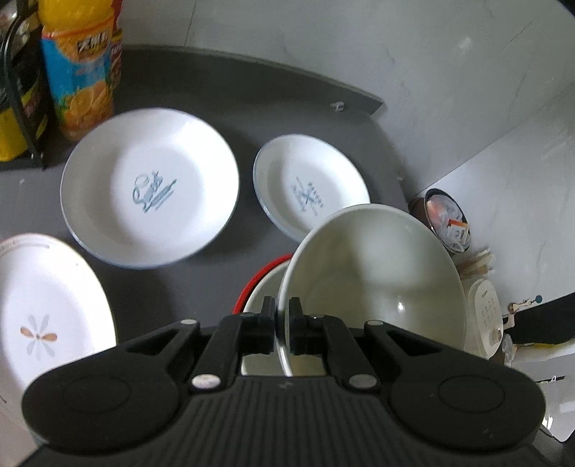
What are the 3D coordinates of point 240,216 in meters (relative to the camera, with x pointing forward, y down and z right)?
(0.316, -0.029, -0.052)

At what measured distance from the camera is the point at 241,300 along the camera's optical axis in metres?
0.204

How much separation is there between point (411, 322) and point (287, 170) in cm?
25.7

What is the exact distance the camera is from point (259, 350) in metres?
0.102

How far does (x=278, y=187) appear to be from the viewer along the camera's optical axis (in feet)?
1.140

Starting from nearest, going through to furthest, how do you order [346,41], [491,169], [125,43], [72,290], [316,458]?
1. [316,458]
2. [72,290]
3. [125,43]
4. [346,41]
5. [491,169]

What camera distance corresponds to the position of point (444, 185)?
91.3 cm

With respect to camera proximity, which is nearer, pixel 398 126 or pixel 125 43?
pixel 125 43

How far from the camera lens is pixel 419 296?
0.631 ft

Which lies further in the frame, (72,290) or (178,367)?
(72,290)

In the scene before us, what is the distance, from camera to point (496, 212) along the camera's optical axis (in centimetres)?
70.9

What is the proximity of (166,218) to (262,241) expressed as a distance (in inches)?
4.54

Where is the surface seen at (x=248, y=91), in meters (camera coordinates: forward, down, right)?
(0.405, -0.256, -0.061)

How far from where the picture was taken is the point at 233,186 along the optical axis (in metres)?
0.286

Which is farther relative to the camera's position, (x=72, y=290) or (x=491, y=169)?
(x=491, y=169)

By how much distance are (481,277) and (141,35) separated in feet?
3.320

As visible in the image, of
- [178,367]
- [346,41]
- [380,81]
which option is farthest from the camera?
[380,81]

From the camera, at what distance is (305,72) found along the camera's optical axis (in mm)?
416

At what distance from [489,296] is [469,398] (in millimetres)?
680

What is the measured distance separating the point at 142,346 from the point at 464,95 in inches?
30.00

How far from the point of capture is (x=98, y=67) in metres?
0.182

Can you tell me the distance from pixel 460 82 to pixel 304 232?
1.781 ft

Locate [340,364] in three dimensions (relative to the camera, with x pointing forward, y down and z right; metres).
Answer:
(0.068, 0.035, 0.016)
